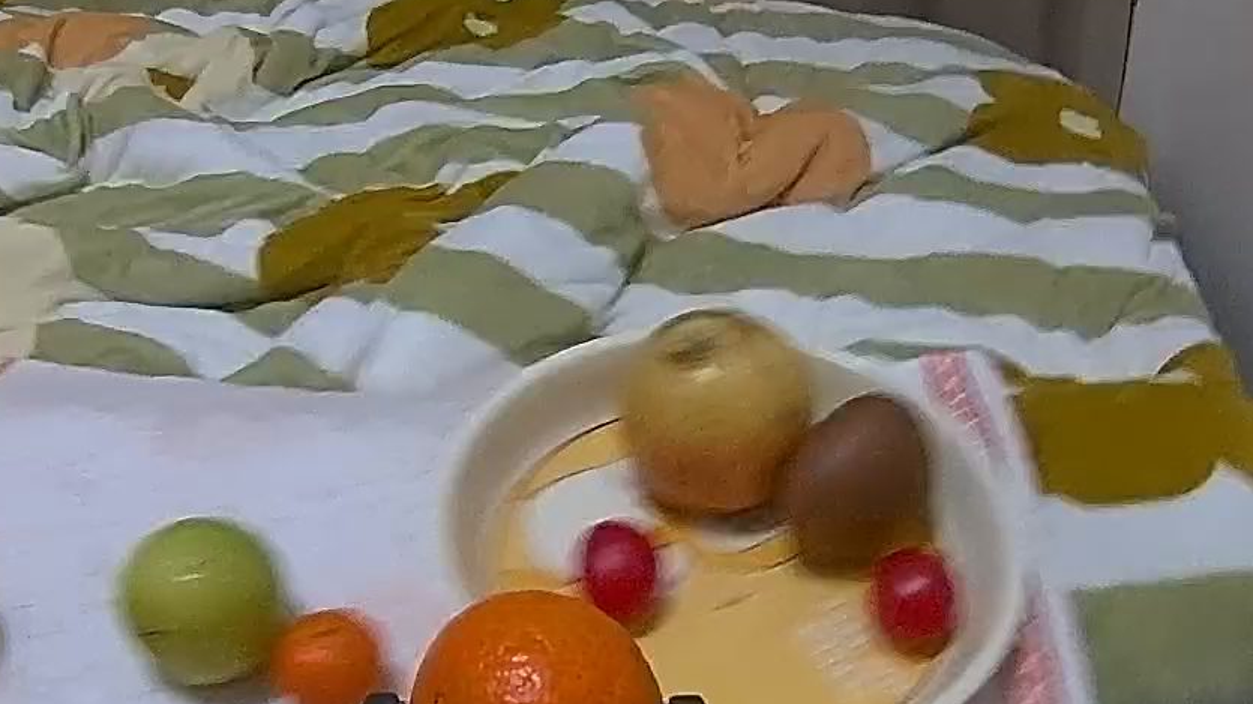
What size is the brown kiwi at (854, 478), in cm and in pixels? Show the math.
Physical span ≈ 5.1 cm
Endpoints: (826, 417), (887, 551)
Apparent span = √((887 − 826)² + (551 − 417)²) = 147 px
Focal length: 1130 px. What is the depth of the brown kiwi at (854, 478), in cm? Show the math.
Distance = focal length × physical span / apparent span = 1130 × 5.1 / 147 = 39.2 cm
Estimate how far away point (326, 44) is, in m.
1.145
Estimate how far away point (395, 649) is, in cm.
37.2
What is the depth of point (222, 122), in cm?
106.1
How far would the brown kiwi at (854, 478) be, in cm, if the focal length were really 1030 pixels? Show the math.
Distance = focal length × physical span / apparent span = 1030 × 5.1 / 147 = 35.7 cm
